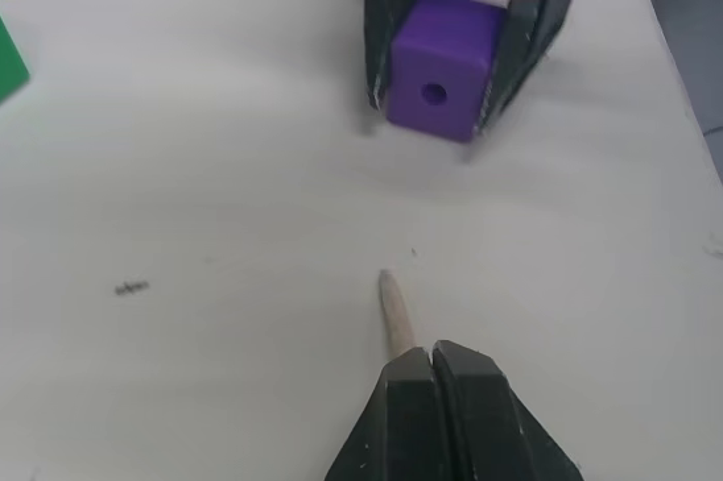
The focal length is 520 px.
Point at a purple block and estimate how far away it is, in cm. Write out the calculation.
Pixel: (445, 45)
Endpoints: (391, 52), (488, 76)
Size in the image = √((488 - 391)² + (76 - 52)²) = 100 px
Actual size ≈ 2.9 cm
Distance from the camera = focal length × actual size / size in the image = 520 × 2.9 / 100 = 15.1 cm
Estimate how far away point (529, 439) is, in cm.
6.7
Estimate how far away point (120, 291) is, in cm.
12.4
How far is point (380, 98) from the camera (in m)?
0.159
